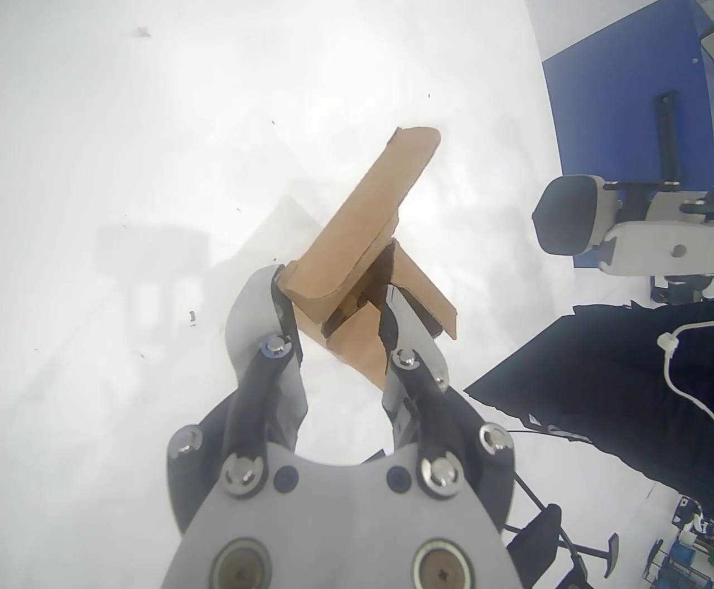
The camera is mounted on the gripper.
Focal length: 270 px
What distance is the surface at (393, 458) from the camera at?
0.062 meters

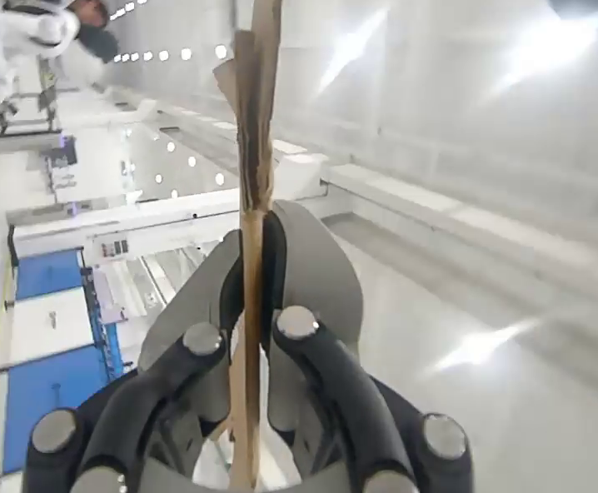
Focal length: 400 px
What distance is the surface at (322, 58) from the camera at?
4.533 meters

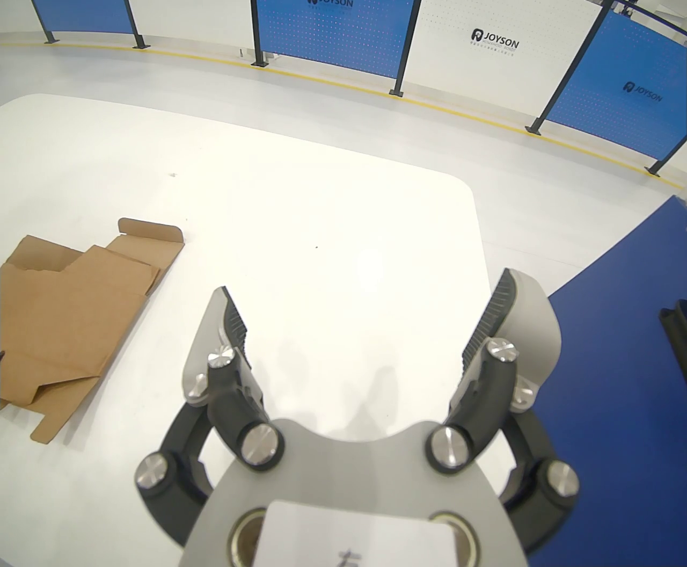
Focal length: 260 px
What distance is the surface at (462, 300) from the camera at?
0.314 meters

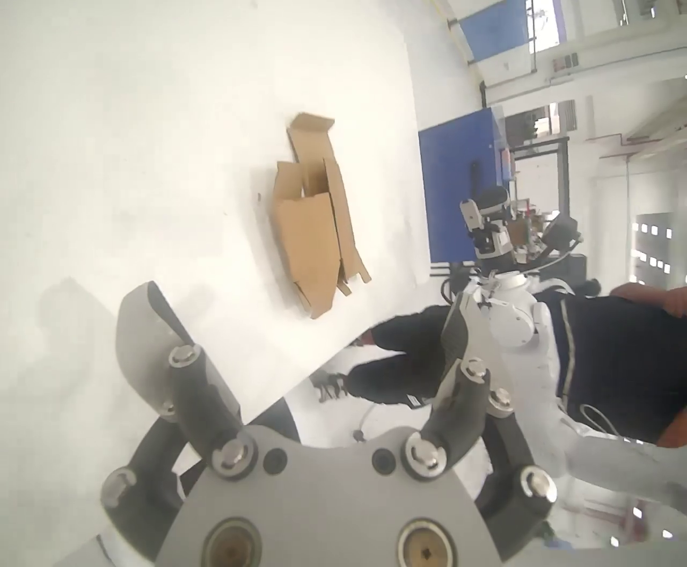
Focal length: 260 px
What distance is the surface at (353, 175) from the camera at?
0.394 meters

